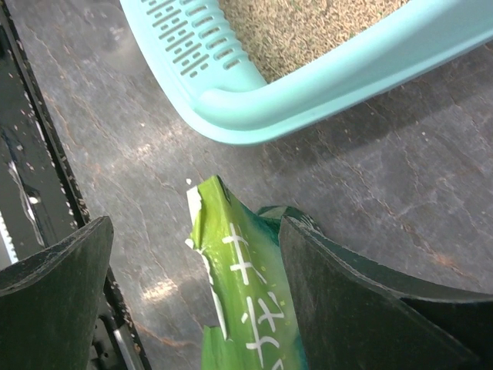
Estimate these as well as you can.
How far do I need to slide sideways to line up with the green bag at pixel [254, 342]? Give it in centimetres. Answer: 3.5 right
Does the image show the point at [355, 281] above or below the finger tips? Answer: below
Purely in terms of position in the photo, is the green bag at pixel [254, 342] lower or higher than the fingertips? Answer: lower
